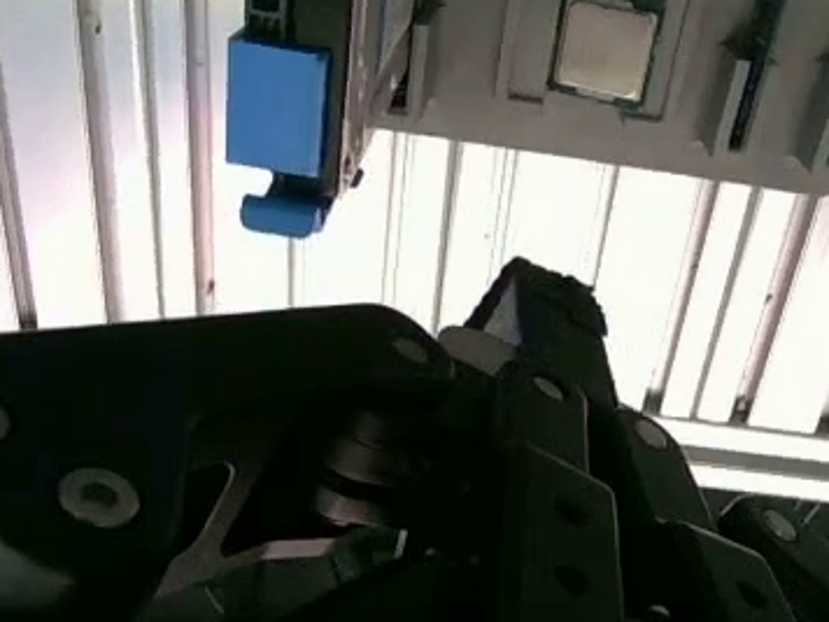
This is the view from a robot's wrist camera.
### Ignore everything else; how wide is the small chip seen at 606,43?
3.2 centimetres

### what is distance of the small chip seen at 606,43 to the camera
31.8 centimetres

